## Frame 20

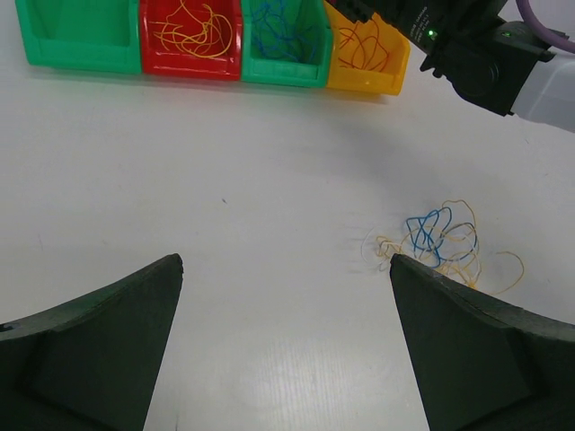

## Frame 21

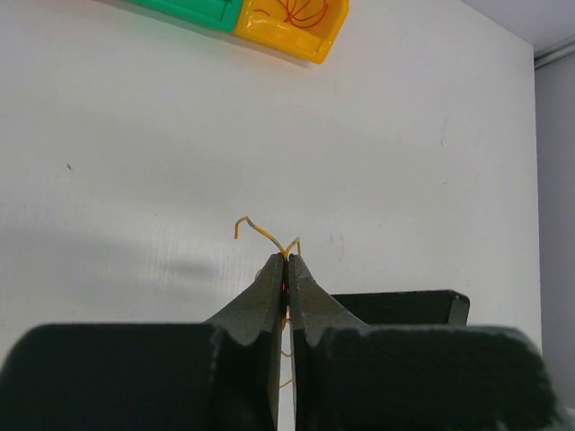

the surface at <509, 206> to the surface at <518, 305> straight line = 7.2 inches
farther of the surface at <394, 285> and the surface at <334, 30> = the surface at <394, 285>
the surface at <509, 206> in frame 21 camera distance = 25.9 inches
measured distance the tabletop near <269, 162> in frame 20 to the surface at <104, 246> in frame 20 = 8.3 inches
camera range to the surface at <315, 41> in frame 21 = 16.6 inches
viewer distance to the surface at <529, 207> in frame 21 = 27.2 inches
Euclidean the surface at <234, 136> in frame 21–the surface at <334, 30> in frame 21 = 6.9 inches
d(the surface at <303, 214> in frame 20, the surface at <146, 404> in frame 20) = 12.6 inches
